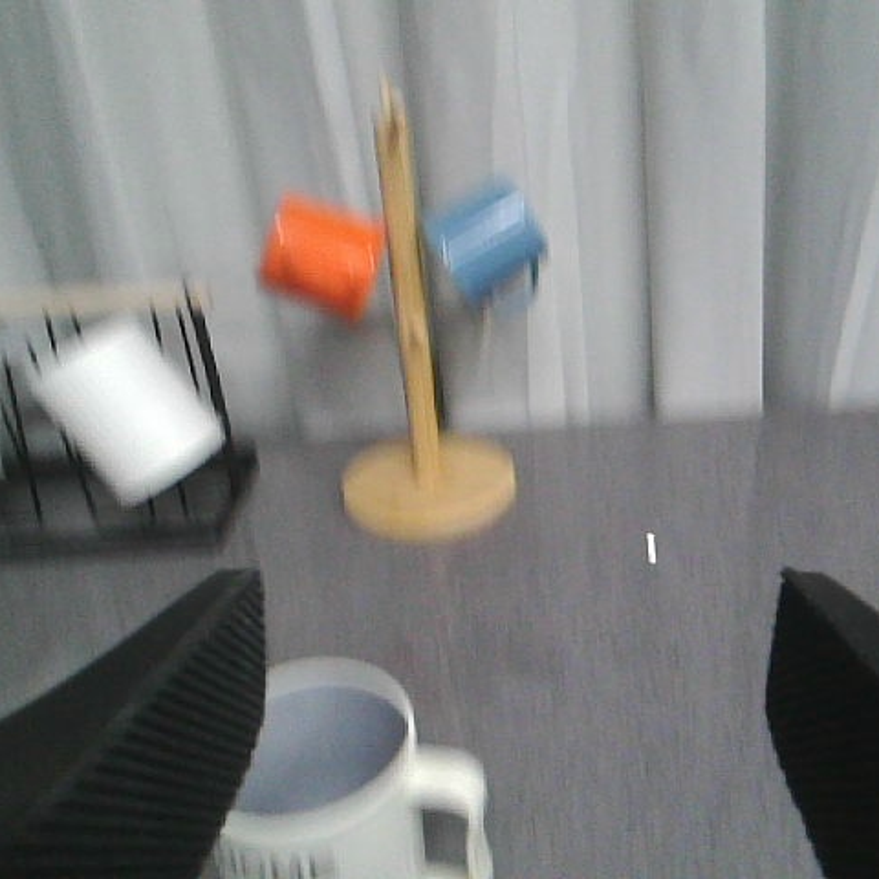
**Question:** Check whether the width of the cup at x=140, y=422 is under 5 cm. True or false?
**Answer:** False.

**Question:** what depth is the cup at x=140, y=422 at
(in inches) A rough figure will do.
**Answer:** ~23 in.

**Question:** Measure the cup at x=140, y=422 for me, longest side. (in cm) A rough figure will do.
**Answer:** ~11 cm.

